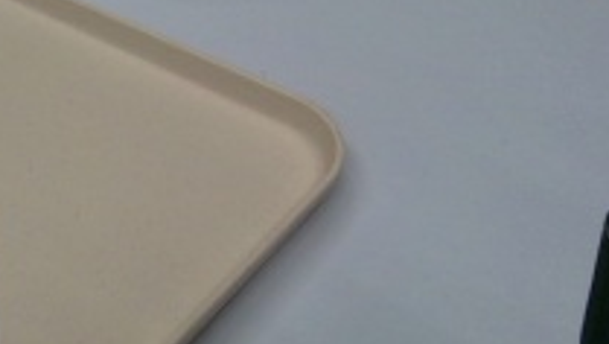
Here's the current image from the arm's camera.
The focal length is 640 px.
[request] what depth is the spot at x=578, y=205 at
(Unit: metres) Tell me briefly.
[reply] Close to 0.24 m.
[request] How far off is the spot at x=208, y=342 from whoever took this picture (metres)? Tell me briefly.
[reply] Close to 0.18 m.
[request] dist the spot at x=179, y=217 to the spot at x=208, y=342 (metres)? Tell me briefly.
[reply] Around 0.05 m.
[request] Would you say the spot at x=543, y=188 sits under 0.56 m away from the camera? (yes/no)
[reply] Yes.
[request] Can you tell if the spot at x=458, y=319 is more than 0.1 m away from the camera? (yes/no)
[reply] Yes.
